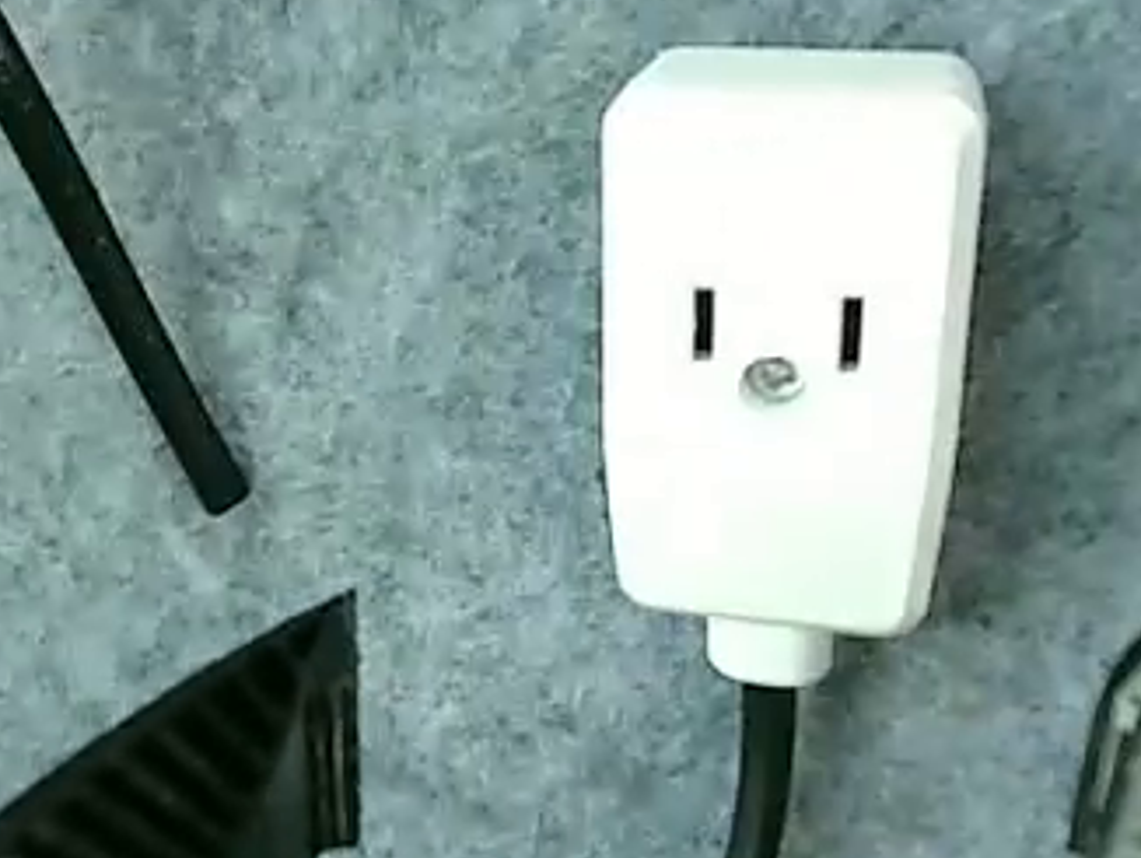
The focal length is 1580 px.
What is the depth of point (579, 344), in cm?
15.5
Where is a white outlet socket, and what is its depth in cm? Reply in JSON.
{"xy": [789, 341], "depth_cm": 12.6}
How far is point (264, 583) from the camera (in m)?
0.17
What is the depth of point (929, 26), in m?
0.13
